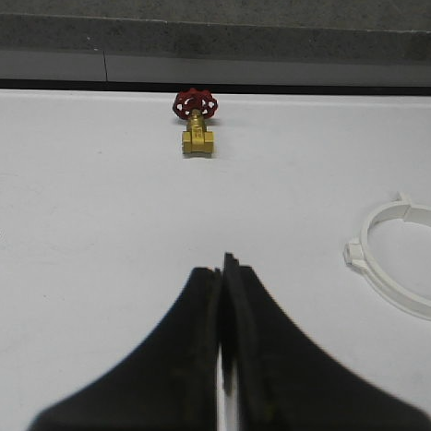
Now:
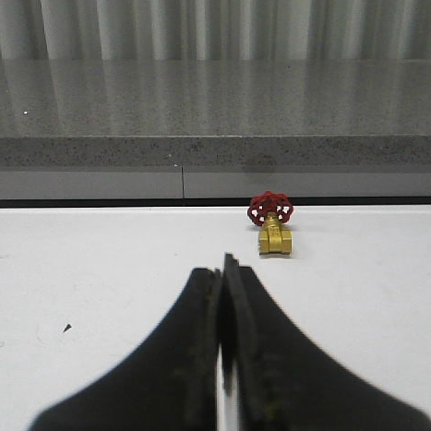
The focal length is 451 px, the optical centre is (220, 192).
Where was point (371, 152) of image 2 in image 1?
[299, 44]
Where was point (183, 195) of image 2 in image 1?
[105, 77]
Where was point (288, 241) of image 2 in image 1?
[210, 143]
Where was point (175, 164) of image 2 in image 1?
[95, 48]
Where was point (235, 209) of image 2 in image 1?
[159, 97]
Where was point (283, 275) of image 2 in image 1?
[204, 177]
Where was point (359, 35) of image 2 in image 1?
out of view
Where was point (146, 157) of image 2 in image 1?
[62, 39]
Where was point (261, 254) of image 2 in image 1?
[184, 153]
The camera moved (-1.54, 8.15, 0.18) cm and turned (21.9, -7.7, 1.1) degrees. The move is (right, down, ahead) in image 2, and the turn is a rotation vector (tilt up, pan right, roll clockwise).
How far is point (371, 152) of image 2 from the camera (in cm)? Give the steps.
Match in image 1: (299, 44)
Lens distortion: small
With the camera's turn undone = (299, 44) rotated by (-21.9, 7.7, -1.1) degrees = (357, 218)
Disparity in y = 218 - 152 = 66 px
Pixels from centre = 218 - 192 = 26 px
Depth = (focal length · move down - pixels from centre · move ahead) / disparity = (451 · 8.15 - 26 · 0.18) / 66 = (3675.65 - 4.68) / 66 = 3670.97 / 66 = 55.6 cm
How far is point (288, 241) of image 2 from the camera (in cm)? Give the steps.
Match in image 1: (210, 143)
Lens distortion: small
With the camera's turn undone = (210, 143) rotated by (-21.9, 7.7, -1.1) degrees = (273, 319)
Disparity in y = 319 - 241 = 78 px
Pixels from centre = 319 - 192 = 127 px
Depth = (focal length · move down - pixels from centre · move ahead) / disparity = (451 · 8.15 - 127 · 0.18) / 78 = (3675.65 - 22.86) / 78 = 3652.79 / 78 = 46.8 cm
